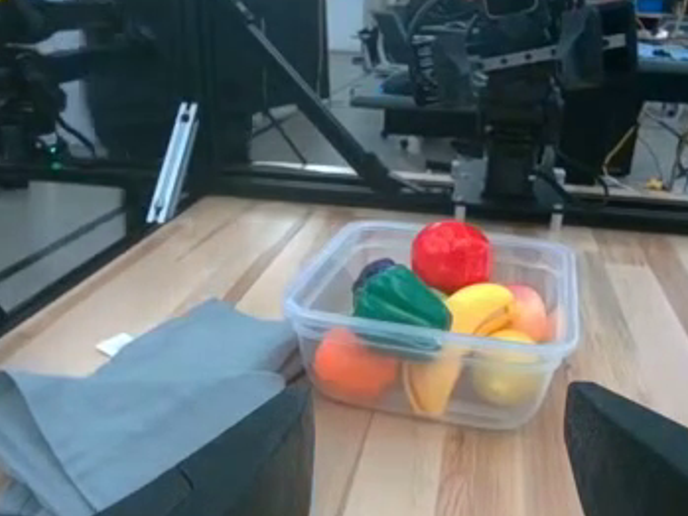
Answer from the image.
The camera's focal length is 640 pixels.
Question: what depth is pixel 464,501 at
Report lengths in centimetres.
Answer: Roughly 31.3 cm from the viewpoint.

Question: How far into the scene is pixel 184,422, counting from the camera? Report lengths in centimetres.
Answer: 32.0 cm or so.

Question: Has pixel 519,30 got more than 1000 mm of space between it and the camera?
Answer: No.

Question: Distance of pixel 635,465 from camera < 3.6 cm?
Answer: No.

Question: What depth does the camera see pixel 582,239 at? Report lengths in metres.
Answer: Pixel 582,239 sits about 0.670 m away.

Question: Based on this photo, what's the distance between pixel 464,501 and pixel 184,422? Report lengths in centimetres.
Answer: About 14.6 cm apart.

